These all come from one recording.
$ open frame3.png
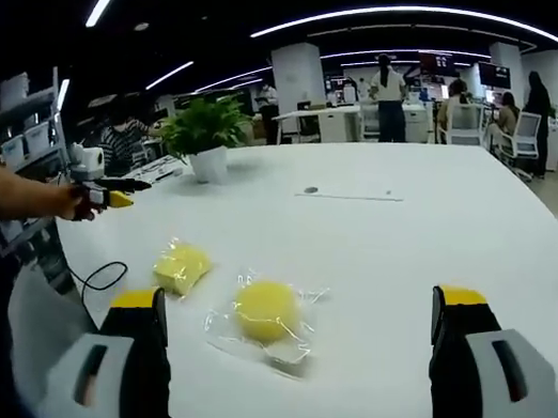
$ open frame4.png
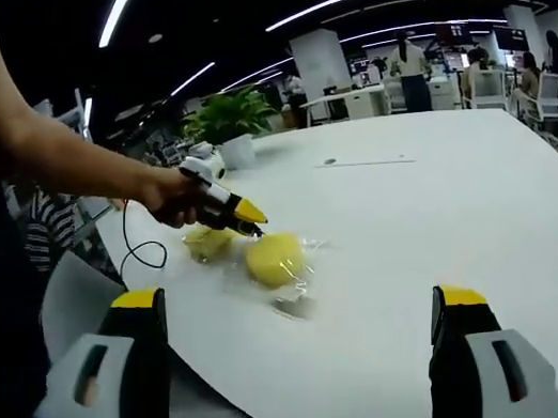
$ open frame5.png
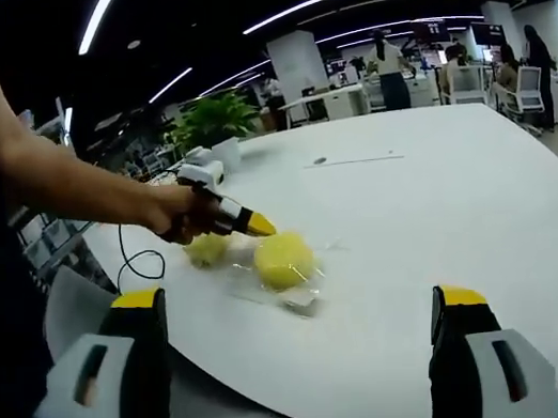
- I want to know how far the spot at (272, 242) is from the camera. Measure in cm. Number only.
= 33.4
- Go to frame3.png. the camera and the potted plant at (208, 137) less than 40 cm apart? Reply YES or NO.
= NO
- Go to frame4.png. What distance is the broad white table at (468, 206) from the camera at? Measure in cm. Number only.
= 26.8
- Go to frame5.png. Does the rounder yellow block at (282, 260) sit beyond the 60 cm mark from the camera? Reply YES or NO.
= NO
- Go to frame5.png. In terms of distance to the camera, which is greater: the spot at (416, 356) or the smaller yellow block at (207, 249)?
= smaller yellow block at (207, 249)
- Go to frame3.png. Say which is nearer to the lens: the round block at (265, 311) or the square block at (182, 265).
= round block
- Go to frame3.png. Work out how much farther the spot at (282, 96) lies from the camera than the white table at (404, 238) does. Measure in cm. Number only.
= 469.0
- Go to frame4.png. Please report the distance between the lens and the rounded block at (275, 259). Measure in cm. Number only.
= 29.3
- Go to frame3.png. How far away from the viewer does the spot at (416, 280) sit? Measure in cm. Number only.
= 27.5
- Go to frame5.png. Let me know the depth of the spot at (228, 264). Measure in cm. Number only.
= 39.2
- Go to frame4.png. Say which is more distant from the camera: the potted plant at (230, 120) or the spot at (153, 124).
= spot at (153, 124)
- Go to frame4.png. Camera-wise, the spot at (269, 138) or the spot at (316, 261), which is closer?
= spot at (316, 261)
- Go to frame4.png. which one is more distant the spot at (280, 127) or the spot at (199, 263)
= spot at (280, 127)
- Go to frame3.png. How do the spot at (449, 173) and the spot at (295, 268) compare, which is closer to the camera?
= spot at (295, 268)
